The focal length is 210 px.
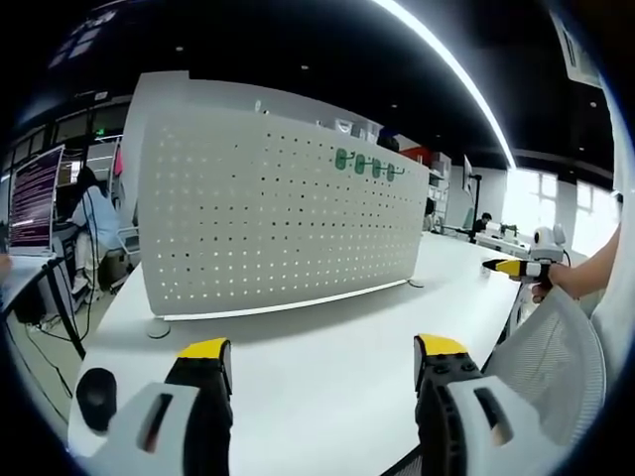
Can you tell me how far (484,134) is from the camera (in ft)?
9.428

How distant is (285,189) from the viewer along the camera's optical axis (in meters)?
0.362

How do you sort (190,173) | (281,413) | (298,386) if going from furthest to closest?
(190,173)
(298,386)
(281,413)

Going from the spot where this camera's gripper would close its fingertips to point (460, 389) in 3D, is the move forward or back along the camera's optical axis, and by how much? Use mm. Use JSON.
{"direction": "back", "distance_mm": 75}

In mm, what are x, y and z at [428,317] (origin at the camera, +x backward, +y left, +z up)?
(-424, -251, -177)

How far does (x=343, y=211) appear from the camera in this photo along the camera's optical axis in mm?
439

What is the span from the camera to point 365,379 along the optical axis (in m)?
0.250

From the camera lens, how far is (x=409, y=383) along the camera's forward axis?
0.237 metres

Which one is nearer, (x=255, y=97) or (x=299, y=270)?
(x=299, y=270)

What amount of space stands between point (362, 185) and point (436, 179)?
14.684ft

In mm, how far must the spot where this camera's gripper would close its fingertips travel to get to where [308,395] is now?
172

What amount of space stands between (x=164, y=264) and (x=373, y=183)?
0.460 metres

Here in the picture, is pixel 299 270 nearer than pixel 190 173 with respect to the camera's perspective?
No

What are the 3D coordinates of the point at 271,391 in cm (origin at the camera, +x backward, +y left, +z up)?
(-21.4, 6.4, -19.1)

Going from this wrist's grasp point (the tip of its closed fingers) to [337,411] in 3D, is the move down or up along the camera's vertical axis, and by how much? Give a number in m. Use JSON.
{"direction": "down", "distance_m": 0.154}

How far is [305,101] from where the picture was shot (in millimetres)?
2679

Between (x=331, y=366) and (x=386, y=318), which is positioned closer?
(x=331, y=366)

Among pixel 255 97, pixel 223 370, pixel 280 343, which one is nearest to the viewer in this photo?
pixel 223 370

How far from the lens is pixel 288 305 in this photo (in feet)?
1.435

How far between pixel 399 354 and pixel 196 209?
0.412 meters

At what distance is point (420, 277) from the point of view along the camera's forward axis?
0.691 meters

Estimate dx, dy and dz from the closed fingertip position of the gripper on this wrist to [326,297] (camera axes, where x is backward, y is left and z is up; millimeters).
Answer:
(-368, -17, -83)

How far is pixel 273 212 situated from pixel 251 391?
0.287 meters

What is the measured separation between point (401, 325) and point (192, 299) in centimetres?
41.2

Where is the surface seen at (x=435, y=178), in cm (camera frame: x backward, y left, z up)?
(-393.8, -248.0, 138.1)

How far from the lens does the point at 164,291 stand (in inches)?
11.24

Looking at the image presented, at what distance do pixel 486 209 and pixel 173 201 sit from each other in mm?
5964
